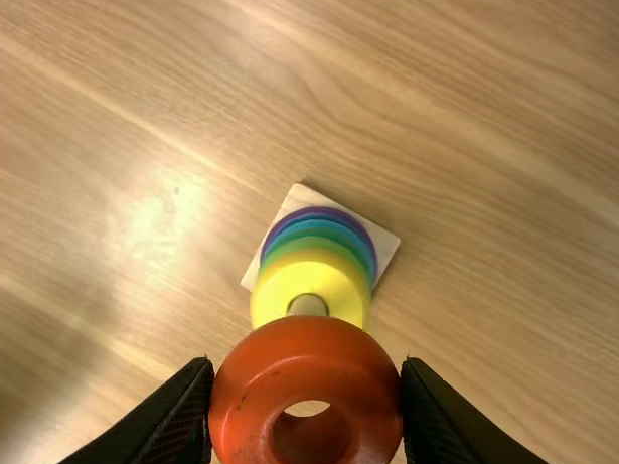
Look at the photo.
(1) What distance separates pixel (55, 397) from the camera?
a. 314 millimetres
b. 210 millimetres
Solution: a
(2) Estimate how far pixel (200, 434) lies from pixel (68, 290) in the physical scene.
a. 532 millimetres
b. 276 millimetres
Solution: b
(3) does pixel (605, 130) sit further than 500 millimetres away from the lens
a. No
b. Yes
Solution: a
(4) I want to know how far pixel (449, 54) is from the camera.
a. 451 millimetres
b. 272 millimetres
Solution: b
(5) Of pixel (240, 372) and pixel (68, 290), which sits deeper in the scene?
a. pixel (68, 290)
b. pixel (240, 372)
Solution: a
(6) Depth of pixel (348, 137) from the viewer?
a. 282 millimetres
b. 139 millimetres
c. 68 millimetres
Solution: a
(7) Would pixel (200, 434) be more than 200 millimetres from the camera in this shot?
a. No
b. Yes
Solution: a
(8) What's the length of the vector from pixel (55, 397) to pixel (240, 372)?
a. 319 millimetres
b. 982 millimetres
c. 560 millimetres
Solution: a
